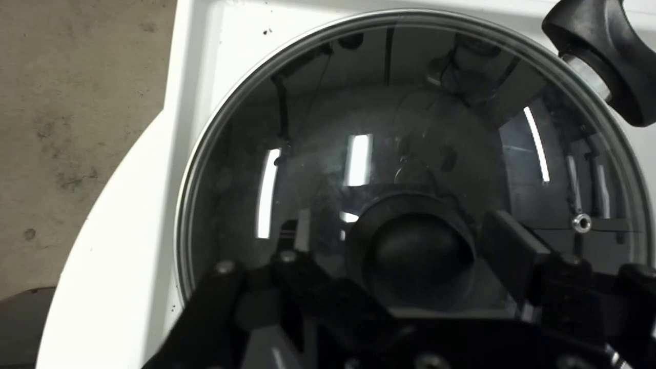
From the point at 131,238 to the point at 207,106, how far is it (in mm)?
140

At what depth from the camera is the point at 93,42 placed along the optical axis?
1.103 metres

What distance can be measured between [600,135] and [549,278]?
11.8 cm

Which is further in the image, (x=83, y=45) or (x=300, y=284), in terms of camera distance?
(x=83, y=45)

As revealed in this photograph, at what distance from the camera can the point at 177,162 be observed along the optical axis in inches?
12.94

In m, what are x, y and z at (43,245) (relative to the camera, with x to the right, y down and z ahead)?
(-0.862, 0.181, 1.139)

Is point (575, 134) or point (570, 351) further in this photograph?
point (575, 134)

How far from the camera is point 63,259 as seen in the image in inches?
44.70

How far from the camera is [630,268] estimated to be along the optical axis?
0.374 ft

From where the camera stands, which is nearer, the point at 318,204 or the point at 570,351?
the point at 570,351

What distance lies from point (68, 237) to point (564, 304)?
134.4 centimetres

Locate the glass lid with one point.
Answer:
(410, 128)

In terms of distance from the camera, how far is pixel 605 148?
18.6 cm

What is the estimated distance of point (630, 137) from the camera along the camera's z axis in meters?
0.304

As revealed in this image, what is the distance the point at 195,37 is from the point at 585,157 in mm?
298

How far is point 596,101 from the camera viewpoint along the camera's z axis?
187mm

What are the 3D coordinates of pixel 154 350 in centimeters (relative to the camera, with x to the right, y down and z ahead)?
(-15.8, 15.0, 34.2)

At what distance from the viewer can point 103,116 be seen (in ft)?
3.644
